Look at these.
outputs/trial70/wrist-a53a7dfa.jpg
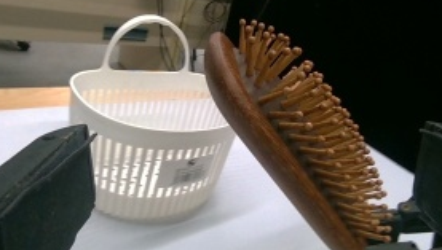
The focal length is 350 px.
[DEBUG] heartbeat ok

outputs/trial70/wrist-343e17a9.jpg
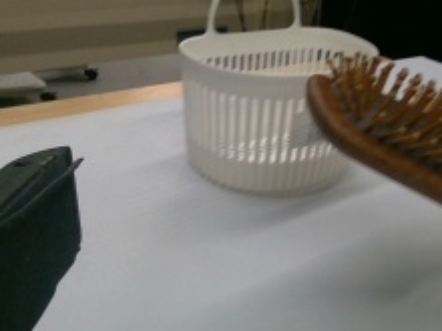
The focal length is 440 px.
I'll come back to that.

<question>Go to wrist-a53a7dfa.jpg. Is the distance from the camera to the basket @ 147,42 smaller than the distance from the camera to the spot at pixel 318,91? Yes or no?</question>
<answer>No.</answer>
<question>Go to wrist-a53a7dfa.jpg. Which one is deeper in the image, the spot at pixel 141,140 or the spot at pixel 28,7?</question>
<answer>spot at pixel 28,7</answer>
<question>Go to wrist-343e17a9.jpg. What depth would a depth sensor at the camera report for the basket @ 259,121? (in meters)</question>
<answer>0.303</answer>
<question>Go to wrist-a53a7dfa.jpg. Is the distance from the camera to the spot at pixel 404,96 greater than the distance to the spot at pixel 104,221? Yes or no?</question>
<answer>Yes.</answer>
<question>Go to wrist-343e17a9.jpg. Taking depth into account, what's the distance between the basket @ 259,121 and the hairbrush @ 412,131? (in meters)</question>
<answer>0.125</answer>
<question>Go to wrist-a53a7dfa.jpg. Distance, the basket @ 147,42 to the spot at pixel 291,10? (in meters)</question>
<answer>0.680</answer>
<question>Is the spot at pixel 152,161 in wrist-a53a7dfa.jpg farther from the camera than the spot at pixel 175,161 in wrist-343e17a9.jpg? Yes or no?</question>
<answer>No.</answer>
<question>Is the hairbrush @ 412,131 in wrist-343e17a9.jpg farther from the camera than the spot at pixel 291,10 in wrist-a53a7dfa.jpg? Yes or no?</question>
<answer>No.</answer>
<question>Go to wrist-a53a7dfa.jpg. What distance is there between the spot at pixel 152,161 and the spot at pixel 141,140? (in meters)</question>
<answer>0.023</answer>
